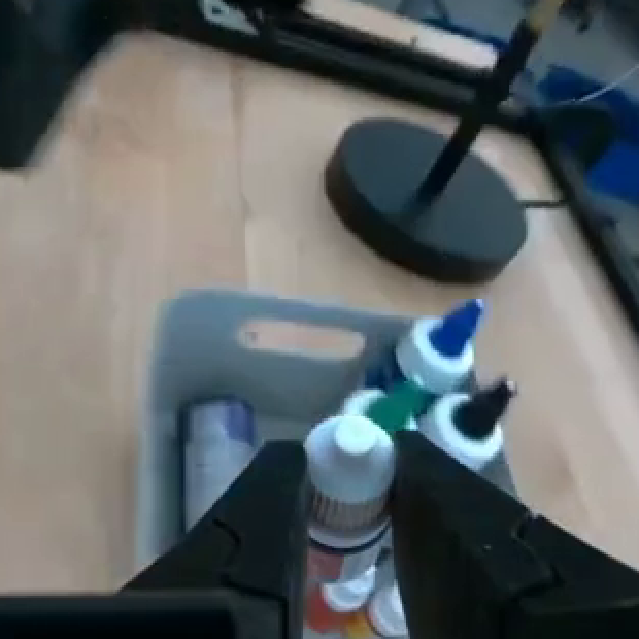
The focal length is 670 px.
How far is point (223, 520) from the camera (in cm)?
7.4
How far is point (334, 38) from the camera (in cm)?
59.3
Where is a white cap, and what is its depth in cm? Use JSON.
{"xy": [382, 611], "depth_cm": 25.0}
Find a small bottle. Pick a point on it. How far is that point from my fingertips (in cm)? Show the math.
Where the fingertips would meet: at (346, 456), depth ≈ 10.9 cm
Small bottle: at (431, 359), depth ≈ 25.1 cm
Forward = object depth - fingertip depth = 25.1 - 10.9 = 14.2 cm
Right of the fingertips ≈ 4.6 cm
Down from the fingertips ≈ -1.2 cm
Total distance = sqrt(forward^2 + right^2 + down^2) = sqrt(14.2^2 + 4.6^2 + (-1.2)^2) = 15.0 cm
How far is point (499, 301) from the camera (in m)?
0.460
